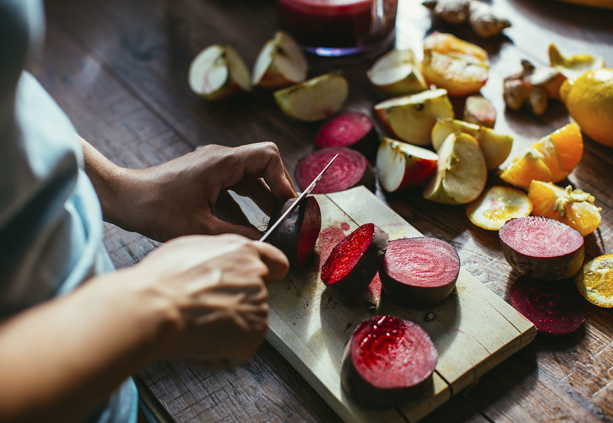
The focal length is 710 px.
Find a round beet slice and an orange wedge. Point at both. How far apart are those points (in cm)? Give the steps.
Round beet slice: at (387, 362), depth: about 49.1 cm
Orange wedge: at (547, 158), depth: about 64.9 cm
Offset in the image plane: about 22.6 cm
Depth offset = 64.9 - 49.1 = 15.8 cm
Straight-line distance = sqrt(offset in the image plane^2 + depth offset^2) = sqrt(22.6^2 + 15.8^2) = 27.6 cm
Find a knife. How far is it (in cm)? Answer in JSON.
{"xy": [298, 200], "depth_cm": 55.0}
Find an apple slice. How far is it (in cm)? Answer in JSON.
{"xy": [414, 114], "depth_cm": 70.0}
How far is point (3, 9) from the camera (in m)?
0.379
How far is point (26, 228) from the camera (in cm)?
40.2
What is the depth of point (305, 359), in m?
0.520
